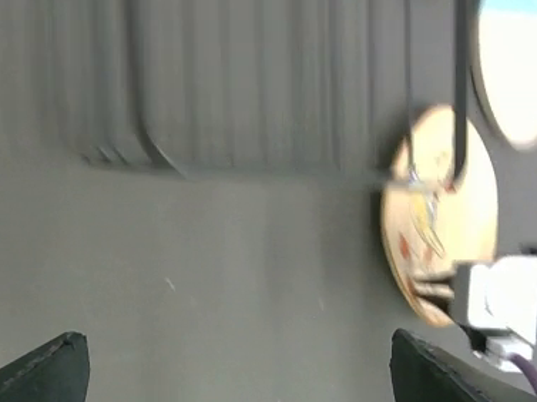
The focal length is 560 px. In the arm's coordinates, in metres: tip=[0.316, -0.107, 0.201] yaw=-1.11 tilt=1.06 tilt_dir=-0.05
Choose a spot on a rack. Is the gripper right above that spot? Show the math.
Rack: at (218, 49)
Spot straight below the gripper: (10, 308)
Offset right in the picture ≈ 0.132 m
Offset up in the picture ≈ 0.165 m
Picture right, in the arm's axes = (cos(yaw), sin(yaw)) = (cos(-1.11), sin(-1.11)) = (0.445, -0.896)
Picture up, in the arm's axes = (-sin(yaw), cos(yaw)) = (0.896, 0.445)
Move = offset right × picture right + offset up × picture up = 0.132 × (0.445, -0.896) + 0.165 × (0.896, 0.445) = (0.207, -0.045) m
Goal = tip + move = (0.316, -0.107) + (0.207, -0.045) = (0.523, -0.152) m
Length of the move = √(0.207² + (-0.045)²) = 0.212 m
Lined up (within 0.02 m)? 0.212 ≥ 0.02, so no
